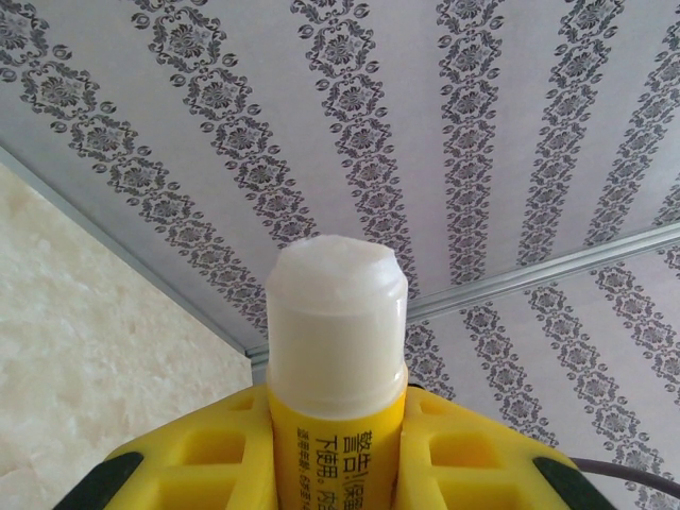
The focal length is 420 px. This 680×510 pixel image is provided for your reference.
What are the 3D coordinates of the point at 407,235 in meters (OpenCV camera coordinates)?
(0.124, -0.038, 0.697)

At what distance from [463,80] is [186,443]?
19.90 inches

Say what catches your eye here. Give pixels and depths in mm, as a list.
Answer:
- glue stick (337, 320): 60 mm

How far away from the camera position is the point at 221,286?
0.705 m

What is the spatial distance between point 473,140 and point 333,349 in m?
0.557

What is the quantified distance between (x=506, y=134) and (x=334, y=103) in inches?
9.78

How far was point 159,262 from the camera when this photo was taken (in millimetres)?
621

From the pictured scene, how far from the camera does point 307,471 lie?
61 millimetres

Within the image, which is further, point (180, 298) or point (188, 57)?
point (180, 298)

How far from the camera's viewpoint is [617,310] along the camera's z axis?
2.562ft

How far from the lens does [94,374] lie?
1.387 feet

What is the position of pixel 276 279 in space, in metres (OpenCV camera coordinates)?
(-0.009, 0.003, 0.064)

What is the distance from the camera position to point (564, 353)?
0.769 m

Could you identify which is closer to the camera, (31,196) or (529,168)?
(31,196)

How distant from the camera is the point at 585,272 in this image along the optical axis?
0.834m

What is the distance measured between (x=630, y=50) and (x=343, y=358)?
615 mm

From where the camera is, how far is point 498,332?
0.823 m

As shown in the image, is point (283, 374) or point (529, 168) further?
point (529, 168)
